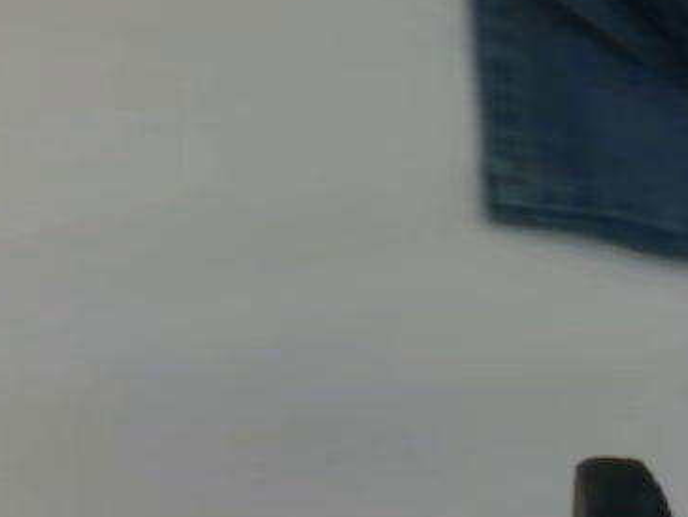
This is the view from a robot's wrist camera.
How far apart are point 607,414 and point 32,95 in real space, point to point? Measure in centimetres.
~28 cm
What is the distance between the camera and point 287,342? Measure in centimetres.
~45 cm
What's the distance from my viewpoint to point 656,357? Measure in centimetres.
~44 cm
farther from camera: point 32,95 or point 114,485?
Point 32,95
distance camera point 607,414
Measure in centimetres.
~43 cm
What is the depth value of point 232,185? Measure in centimetres.
~49 cm
